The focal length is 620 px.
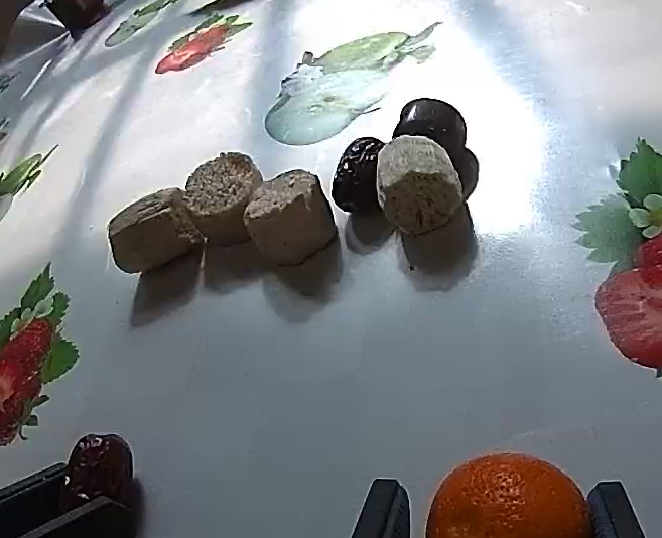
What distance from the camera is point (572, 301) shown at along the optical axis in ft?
0.496

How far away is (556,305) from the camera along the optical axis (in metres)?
0.153

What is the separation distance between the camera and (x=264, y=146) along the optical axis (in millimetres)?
266

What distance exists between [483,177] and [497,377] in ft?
0.251

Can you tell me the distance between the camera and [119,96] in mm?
405

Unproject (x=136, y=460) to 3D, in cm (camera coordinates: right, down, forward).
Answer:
(-6.3, 5.7, 18.0)

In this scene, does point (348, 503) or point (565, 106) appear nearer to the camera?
point (348, 503)

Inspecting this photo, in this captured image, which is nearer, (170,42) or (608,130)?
(608,130)

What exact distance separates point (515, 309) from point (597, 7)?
17.7 centimetres

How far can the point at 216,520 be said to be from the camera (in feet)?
0.506

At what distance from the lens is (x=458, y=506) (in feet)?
0.333

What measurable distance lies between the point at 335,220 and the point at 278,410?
0.227 ft

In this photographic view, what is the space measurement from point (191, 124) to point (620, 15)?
0.706ft

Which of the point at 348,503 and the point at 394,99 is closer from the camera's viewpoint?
the point at 348,503

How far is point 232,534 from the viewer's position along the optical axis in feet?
0.490

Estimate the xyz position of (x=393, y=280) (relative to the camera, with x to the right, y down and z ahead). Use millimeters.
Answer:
(18, 3, 183)

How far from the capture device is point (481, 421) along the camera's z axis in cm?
14.0

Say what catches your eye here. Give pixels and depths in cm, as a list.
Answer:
- small orange (509, 536): 9.4 cm
